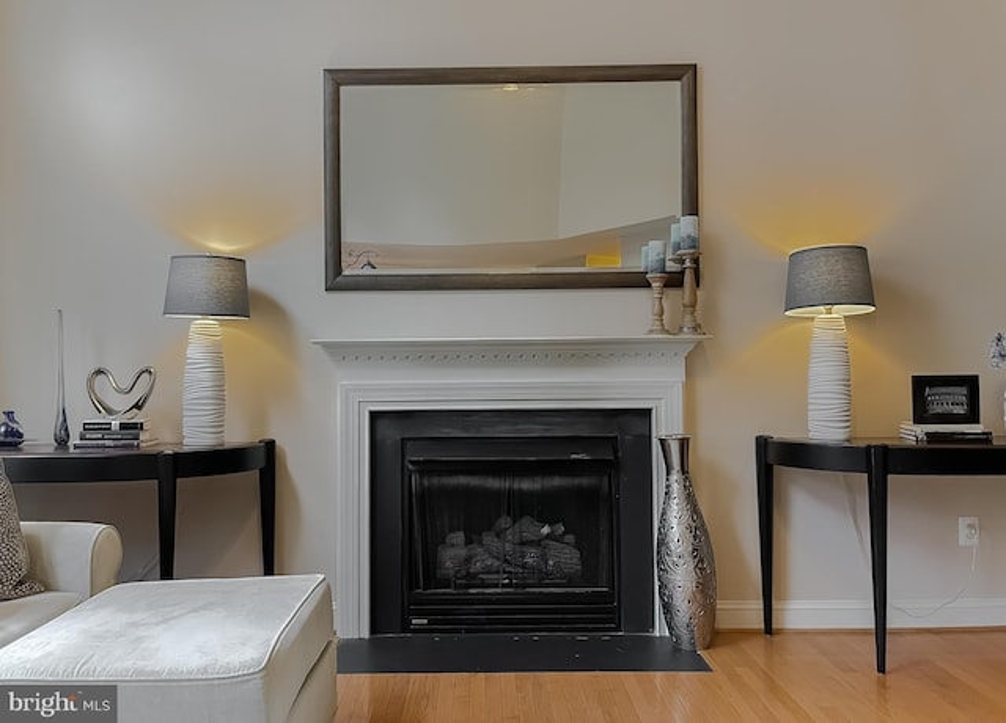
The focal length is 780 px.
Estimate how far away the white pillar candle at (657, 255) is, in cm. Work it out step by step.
Opposite edges: (656, 240), (656, 274)
Actual size ≈ 13.0 cm
Apparent size = 274 - 240 = 34 px
Distance from the camera = focal length * actual size / apparent size = 780 * 13.0 / 34 = 298.2 cm
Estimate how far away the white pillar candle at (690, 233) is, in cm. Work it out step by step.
Opposite edges: (689, 215), (689, 250)
Actual size ≈ 13.3 cm
Apparent size = 250 - 215 = 35 px
Distance from the camera = focal length * actual size / apparent size = 780 * 13.3 / 35 = 296.4 cm
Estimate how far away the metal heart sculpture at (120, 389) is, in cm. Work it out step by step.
Opposite edges: (85, 386), (155, 386)
Actual size ≈ 26.1 cm
Apparent size = 155 - 85 = 70 px
Distance from the camera = focal length * actual size / apparent size = 780 * 26.1 / 70 = 290.8 cm
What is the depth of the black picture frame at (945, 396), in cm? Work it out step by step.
Opposite edges: (911, 399), (980, 399)
Actual size ≈ 25.0 cm
Apparent size = 980 - 911 = 69 px
Distance from the camera = focal length * actual size / apparent size = 780 * 25.0 / 69 = 282.6 cm
